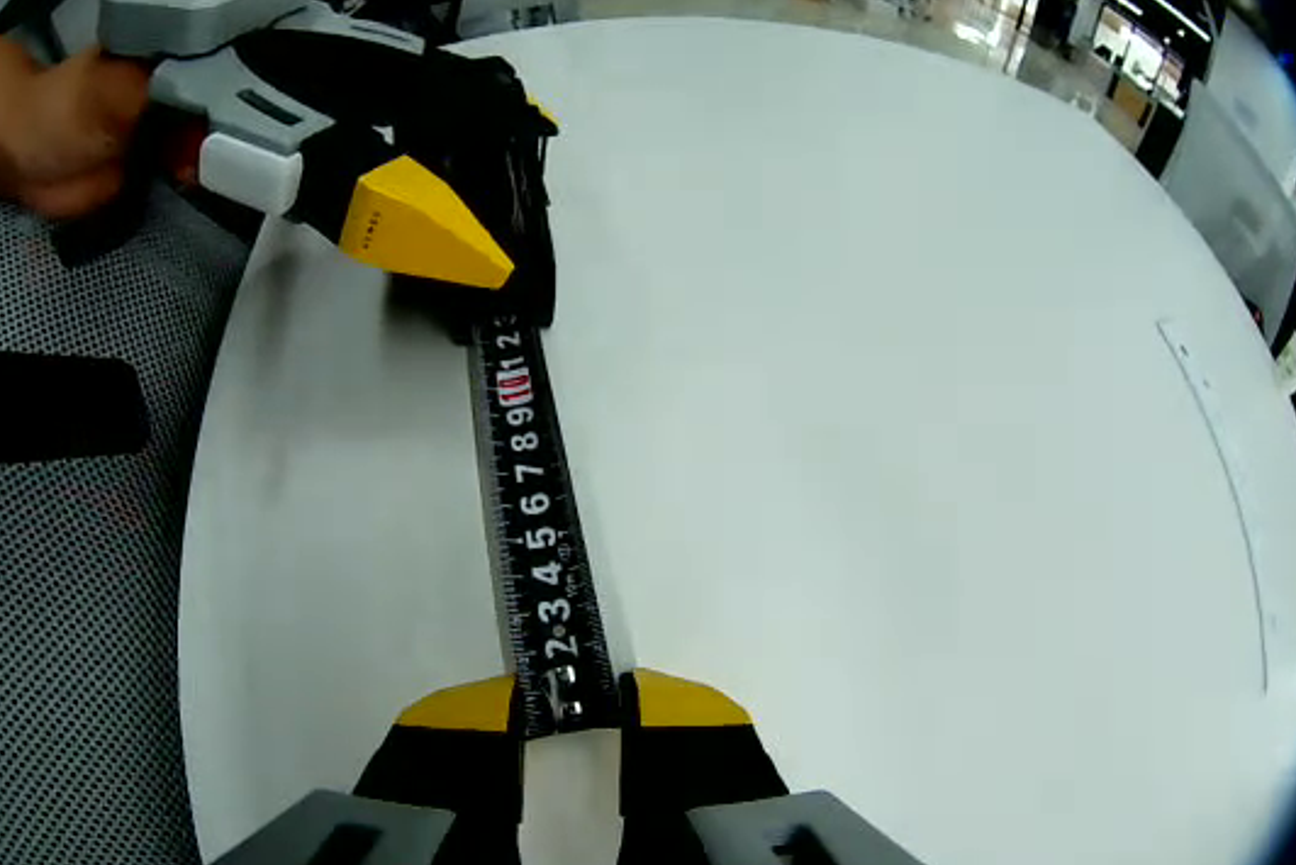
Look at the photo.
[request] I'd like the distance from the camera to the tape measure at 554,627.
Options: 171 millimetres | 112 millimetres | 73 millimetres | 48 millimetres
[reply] 112 millimetres
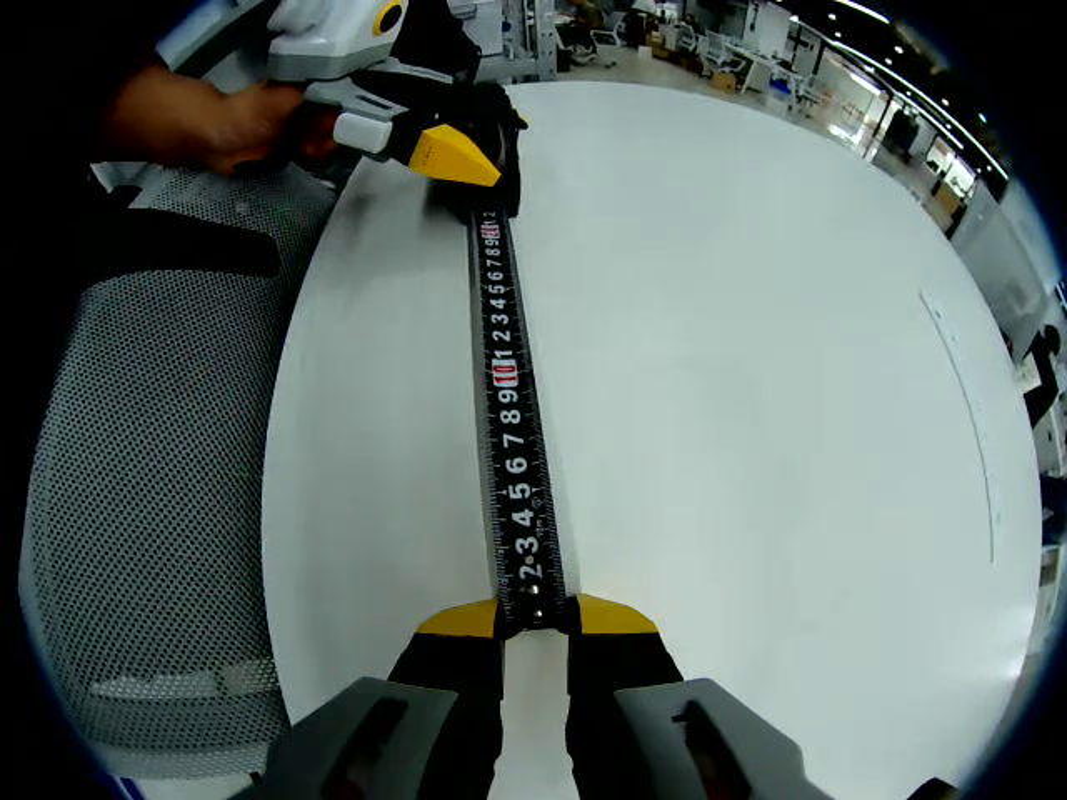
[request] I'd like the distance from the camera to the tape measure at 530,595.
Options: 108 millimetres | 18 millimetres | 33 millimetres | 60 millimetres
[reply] 108 millimetres
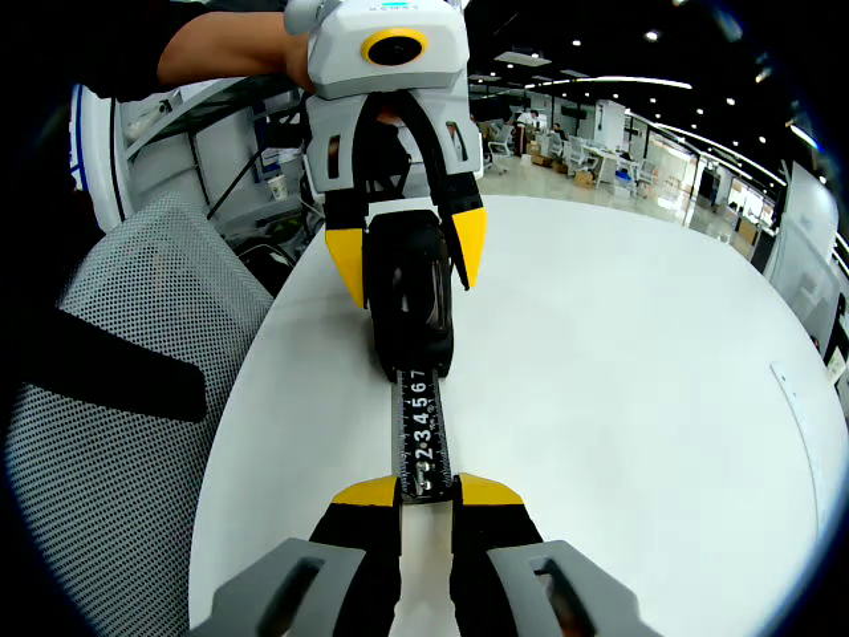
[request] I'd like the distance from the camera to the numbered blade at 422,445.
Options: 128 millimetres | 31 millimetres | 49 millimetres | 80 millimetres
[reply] 128 millimetres
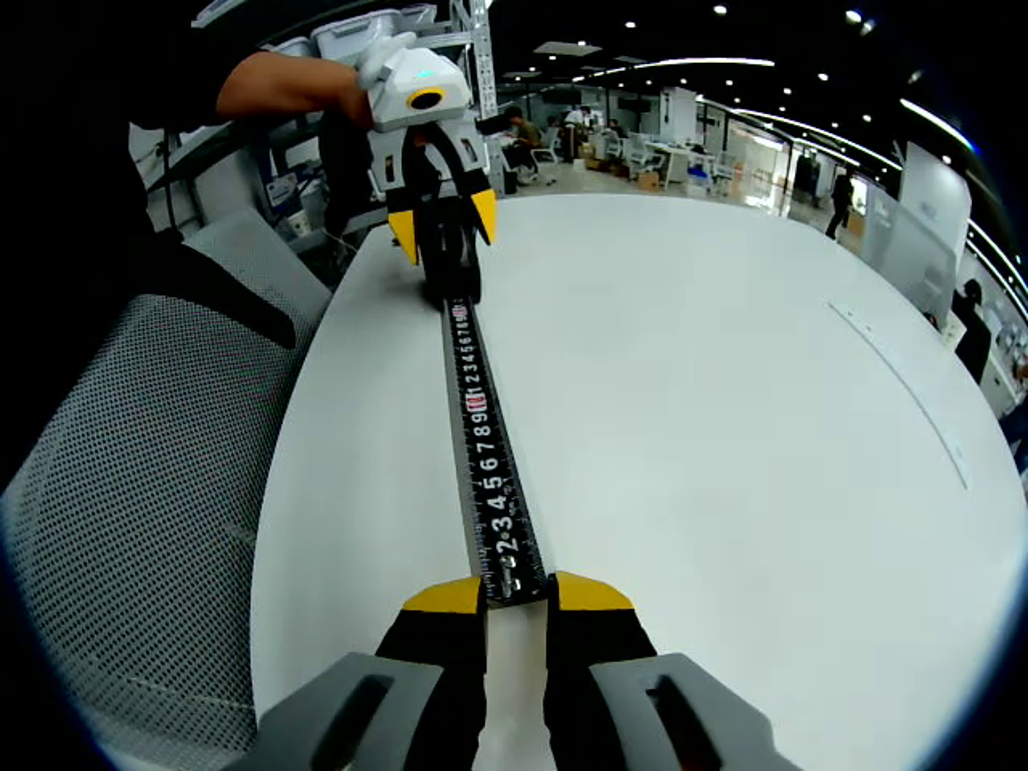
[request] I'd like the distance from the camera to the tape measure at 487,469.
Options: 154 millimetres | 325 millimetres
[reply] 154 millimetres
